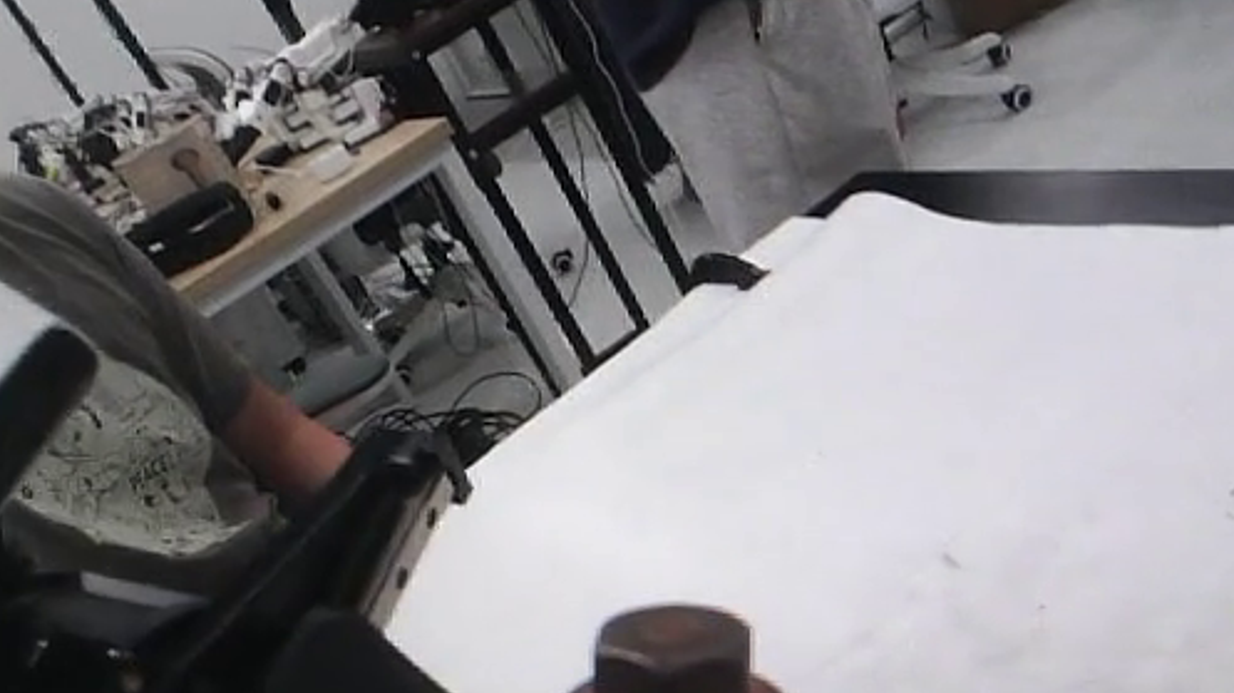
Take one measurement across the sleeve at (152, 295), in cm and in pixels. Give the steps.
True span: about 22.8 cm
Opposite edges: (84, 205), (239, 411)
Span in pixels = sqrt((239 - 84)^2 + (411 - 205)^2) = 258 px
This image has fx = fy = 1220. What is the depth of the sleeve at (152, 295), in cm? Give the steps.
Distance from the camera = focal length * true span / span in pixels = 1220 * 22.8 / 258 = 107.8 cm
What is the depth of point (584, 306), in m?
2.729
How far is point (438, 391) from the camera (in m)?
2.787
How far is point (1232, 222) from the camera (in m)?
0.627
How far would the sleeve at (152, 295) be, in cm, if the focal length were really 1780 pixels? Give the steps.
Distance from the camera = focal length * true span / span in pixels = 1780 * 22.8 / 258 = 157.3 cm
